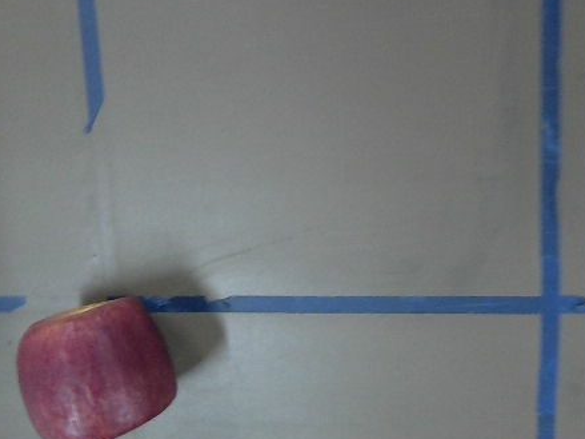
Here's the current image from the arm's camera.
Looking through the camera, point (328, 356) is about 0.347 meters away.
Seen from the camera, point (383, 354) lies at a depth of 0.341 meters.
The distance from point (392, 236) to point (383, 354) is 0.067 meters.
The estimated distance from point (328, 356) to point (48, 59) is 0.225 meters.
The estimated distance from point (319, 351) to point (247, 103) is 0.142 meters.
